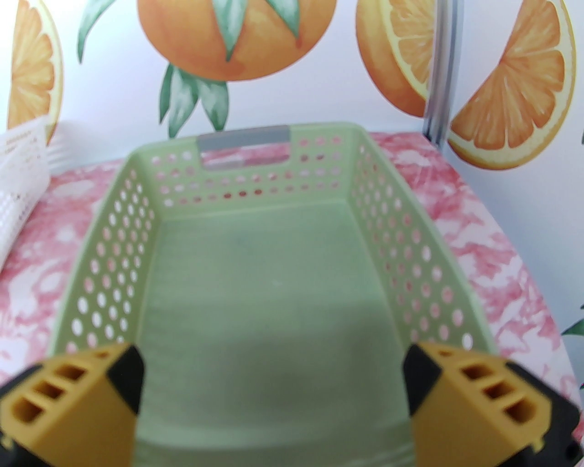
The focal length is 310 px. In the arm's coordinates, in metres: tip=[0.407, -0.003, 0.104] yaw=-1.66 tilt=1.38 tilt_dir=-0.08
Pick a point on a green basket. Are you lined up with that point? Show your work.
Green basket: pixel (272, 294)
Going straight down, the gripper lands at: (286, 428)
Offset right in the image ≈ -0.007 m
Offset up in the image ≈ 0.104 m
Image right, in the arm's axes = (cos(yaw), sin(yaw)) = (cos(-1.66), sin(-1.66)) = (-0.089, -0.996)
Image up, in the arm's axes = (-sin(yaw), cos(yaw)) = (0.996, -0.089)
Move = offset right × image right + offset up × image up = -0.007 × (-0.089, -0.996) + 0.104 × (0.996, -0.089) = (0.104, -0.002) m
Goal = tip + move = (0.407, -0.003) + (0.104, -0.002) = (0.511, -0.005) m
Length of the move = √(0.104² + (-0.002)²) = 0.104 m
Lined up (within 0.02 m)? 0.104 ≥ 0.02, so no
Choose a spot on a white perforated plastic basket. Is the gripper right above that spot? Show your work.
White perforated plastic basket: pixel (25, 177)
Going straight down, the gripper lands at: (286, 428)
Offset right in the image ≈ -0.342 m
Offset up in the image ≈ 0.232 m
Image right, in the arm's axes = (cos(yaw), sin(yaw)) = (cos(-1.66), sin(-1.66)) = (-0.089, -0.996)
Image up, in the arm's axes = (-sin(yaw), cos(yaw)) = (0.996, -0.089)
Move = offset right × image right + offset up × image up = -0.342 × (-0.089, -0.996) + 0.232 × (0.996, -0.089) = (0.262, 0.320) m
Goal = tip + move = (0.407, -0.003) + (0.262, 0.320) = (0.669, 0.317) m
Length of the move = √(0.262² + 0.320²) = 0.414 m
Lined up (within 0.02 m)? 0.414 ≥ 0.02, so no
